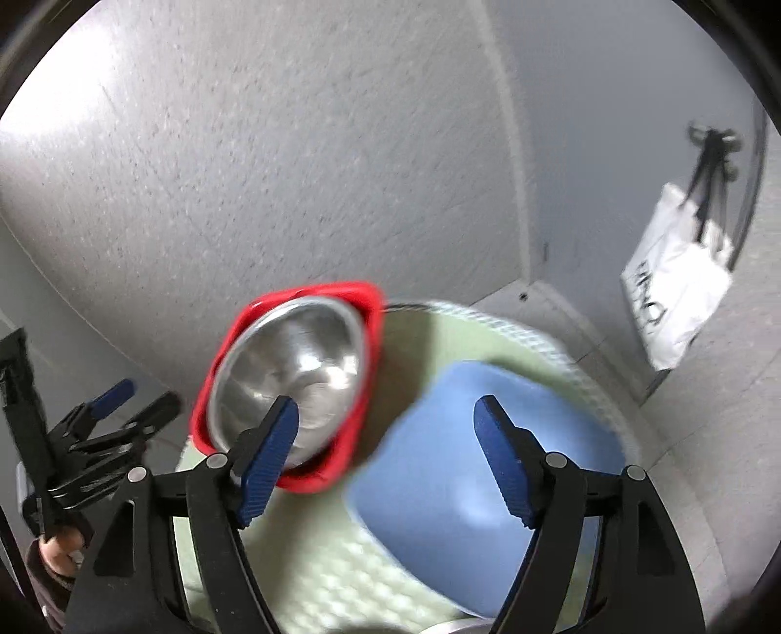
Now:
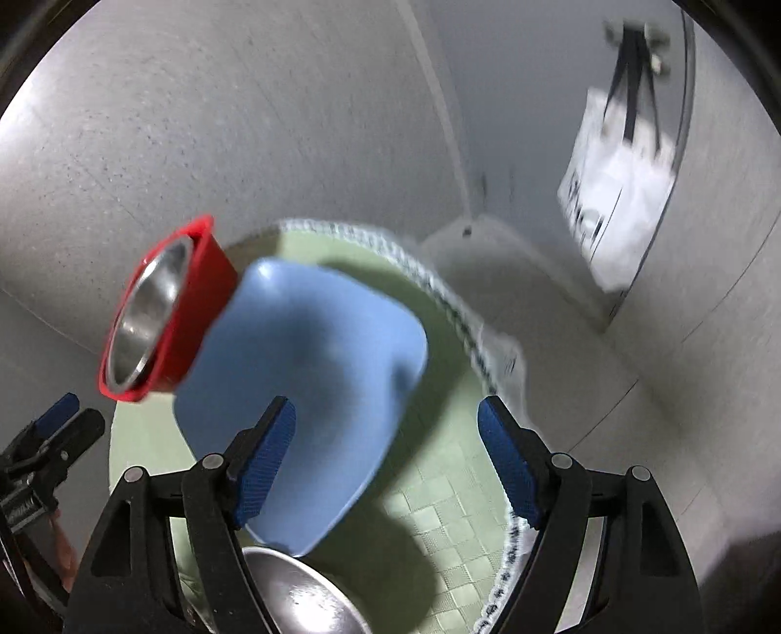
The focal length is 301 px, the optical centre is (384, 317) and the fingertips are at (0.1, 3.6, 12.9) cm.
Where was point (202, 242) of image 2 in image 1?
[378, 319]
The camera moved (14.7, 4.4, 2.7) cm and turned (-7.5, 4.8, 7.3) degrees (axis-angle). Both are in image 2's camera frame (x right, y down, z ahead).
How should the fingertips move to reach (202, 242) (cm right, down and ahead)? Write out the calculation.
Match in image 1: (378, 319)
Lens distortion: too large to triangulate
Estimated depth: about 24.8 cm
Right of the camera: about -17.7 cm
Down from the camera: about -7.3 cm
Offset = (right, down, depth) - fingertips = (-17.7, -7.3, 24.8) - (0.1, 3.6, 12.9) = (-17.8, -10.9, 11.9) cm
Is that point where the fingertips would close? no
